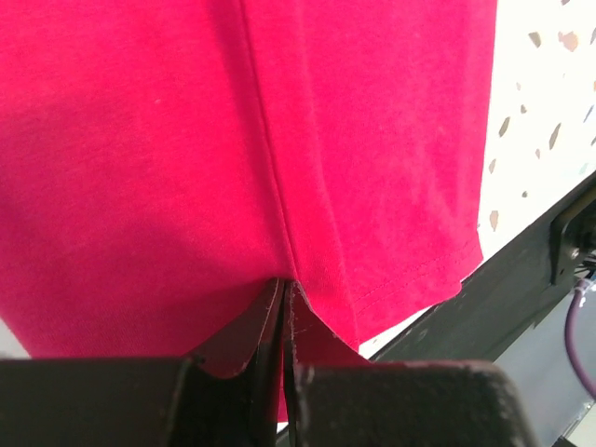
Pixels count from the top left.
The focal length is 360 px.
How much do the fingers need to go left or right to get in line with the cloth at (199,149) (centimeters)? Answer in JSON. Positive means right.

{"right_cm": -2.7}

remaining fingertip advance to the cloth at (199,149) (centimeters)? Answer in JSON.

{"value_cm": 2.0}

